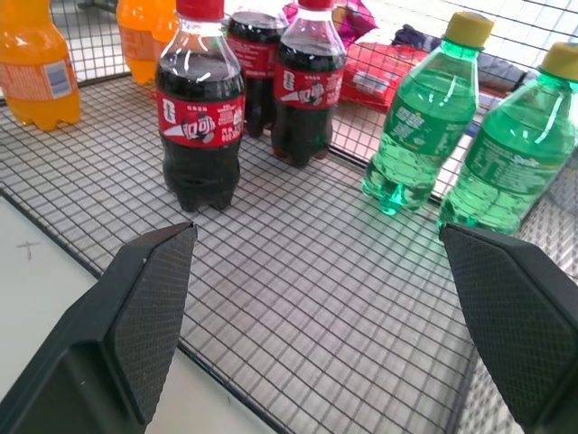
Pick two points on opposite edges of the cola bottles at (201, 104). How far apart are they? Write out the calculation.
True size ≈ 5.9 cm
Endpoints: (157, 107), (244, 103)
Size in the image = sqrt((244 - 157)^2 + (107 - 103)^2) = 87 px
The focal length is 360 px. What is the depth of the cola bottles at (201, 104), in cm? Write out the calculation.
Distance = focal length * true size / size in the image = 360 * 5.9 / 87 = 24.4 cm
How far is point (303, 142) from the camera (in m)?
0.345
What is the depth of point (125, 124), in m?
0.380
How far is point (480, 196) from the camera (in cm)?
26.8
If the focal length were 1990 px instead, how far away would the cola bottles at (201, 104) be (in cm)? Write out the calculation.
Distance = focal length * true size / size in the image = 1990 * 5.9 / 87 = 135.0 cm
